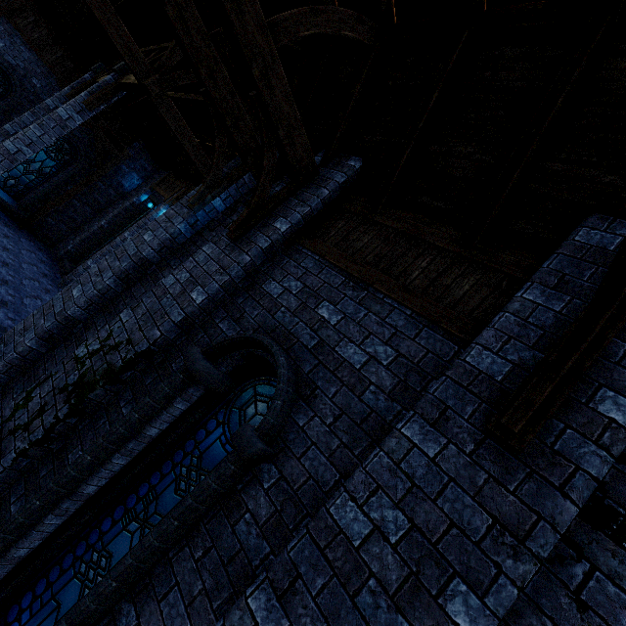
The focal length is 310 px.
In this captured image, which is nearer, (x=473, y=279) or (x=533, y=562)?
(x=533, y=562)

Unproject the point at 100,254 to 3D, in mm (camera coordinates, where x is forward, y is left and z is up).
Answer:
(13609, 9250, 2530)

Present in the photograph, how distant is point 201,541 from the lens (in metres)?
2.61

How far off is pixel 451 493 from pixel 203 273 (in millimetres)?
3755

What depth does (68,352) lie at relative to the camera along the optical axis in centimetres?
488

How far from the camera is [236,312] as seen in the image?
408cm

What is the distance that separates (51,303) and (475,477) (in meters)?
6.62

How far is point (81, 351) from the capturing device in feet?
14.0

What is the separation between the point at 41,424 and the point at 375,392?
3.92 meters

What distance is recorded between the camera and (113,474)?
3.44 meters

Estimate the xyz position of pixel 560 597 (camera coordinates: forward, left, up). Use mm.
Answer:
(1778, -1409, -1614)

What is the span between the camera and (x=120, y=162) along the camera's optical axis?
52.3 feet

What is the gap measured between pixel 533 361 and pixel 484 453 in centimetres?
77

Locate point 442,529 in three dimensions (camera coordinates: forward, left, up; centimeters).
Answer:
(190, -79, -131)

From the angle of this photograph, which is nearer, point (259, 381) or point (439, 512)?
point (439, 512)

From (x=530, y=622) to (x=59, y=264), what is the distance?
64.2 feet

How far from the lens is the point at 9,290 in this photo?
986cm

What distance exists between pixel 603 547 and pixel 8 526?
490 centimetres

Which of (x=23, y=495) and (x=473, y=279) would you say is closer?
(x=473, y=279)

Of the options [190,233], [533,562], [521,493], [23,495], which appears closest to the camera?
[533,562]

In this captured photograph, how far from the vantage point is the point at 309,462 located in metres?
2.68

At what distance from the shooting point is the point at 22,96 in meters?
13.2

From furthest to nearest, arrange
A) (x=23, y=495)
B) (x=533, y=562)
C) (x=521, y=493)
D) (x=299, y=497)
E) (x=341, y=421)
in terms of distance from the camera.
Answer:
(x=23, y=495)
(x=341, y=421)
(x=299, y=497)
(x=521, y=493)
(x=533, y=562)
